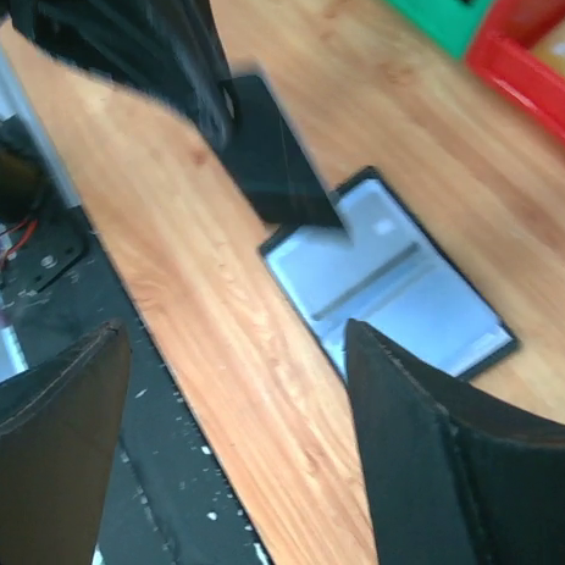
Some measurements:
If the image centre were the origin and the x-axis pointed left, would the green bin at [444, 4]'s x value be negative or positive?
negative
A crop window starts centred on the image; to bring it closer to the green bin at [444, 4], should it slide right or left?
right
